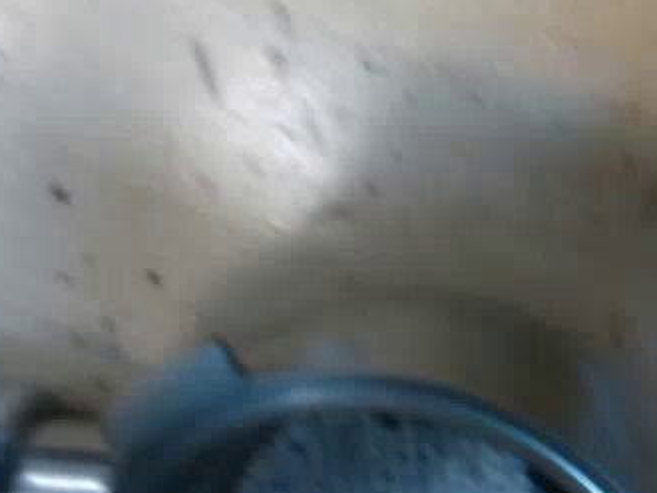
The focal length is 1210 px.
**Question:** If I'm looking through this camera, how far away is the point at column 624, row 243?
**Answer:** Depth: 13.0 cm.

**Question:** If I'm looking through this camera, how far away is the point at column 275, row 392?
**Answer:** Depth: 10.7 cm.

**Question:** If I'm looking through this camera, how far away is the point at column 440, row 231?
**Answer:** Depth: 13.7 cm.

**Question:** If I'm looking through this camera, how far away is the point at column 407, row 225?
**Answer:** Depth: 13.8 cm.

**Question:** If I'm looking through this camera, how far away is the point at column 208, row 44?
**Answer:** Depth: 13.9 cm.

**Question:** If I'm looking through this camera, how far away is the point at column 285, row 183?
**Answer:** Depth: 14.1 cm.

